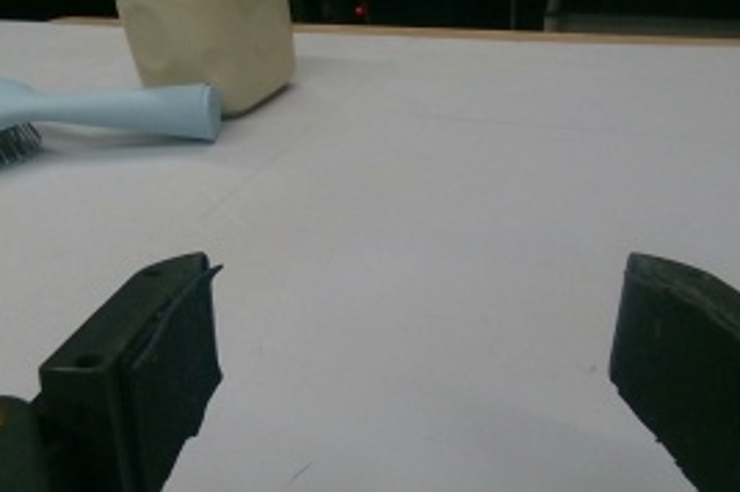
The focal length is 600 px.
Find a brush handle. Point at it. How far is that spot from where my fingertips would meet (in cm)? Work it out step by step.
Where the fingertips would meet: at (413, 311), depth ≈ 11.2 cm
Brush handle: at (178, 109), depth ≈ 31.9 cm
Ahead = object depth − fingertip depth = 31.9 − 11.2 = 20.7 cm
Right of the fingertips ≈ -10.9 cm
Down from the fingertips ≈ -9.5 cm
Straight-line distance = √(ahead² + right² + down²) = √(20.7² + (-10.9)² + (-9.5)²) = 25.2 cm
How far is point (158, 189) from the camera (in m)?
0.30
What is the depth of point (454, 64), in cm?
41.2
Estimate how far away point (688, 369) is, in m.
0.08
